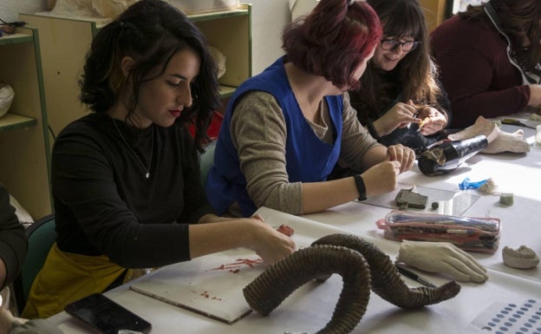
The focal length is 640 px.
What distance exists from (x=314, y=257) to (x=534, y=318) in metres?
0.40

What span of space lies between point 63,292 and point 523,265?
3.26ft

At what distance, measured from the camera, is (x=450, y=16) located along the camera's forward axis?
4172 millimetres

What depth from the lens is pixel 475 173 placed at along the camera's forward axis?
1.84 metres

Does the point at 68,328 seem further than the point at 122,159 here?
No

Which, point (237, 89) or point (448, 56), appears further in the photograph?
point (448, 56)

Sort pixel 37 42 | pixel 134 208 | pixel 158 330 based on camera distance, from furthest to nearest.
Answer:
1. pixel 37 42
2. pixel 134 208
3. pixel 158 330

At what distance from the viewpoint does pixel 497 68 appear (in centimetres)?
262

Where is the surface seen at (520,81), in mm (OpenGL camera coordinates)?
(1057, 359, -2688)

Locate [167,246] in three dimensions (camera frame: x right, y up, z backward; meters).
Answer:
(-0.20, -0.15, -1.22)

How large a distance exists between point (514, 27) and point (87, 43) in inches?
66.7

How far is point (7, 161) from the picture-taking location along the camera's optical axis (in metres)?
2.58

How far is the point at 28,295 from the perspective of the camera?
1449 millimetres

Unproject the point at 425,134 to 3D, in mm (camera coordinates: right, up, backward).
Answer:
(545, 116, -2240)

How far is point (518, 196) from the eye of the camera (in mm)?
1667

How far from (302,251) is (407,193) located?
651 millimetres

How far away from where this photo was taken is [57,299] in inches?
56.5

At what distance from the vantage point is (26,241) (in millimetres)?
1321

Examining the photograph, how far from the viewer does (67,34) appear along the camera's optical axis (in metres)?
2.40

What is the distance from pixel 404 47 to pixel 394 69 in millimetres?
184

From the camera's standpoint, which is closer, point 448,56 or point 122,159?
point 122,159

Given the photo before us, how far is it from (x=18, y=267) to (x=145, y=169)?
353 mm

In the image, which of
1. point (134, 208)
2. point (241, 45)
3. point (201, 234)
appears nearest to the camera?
point (201, 234)
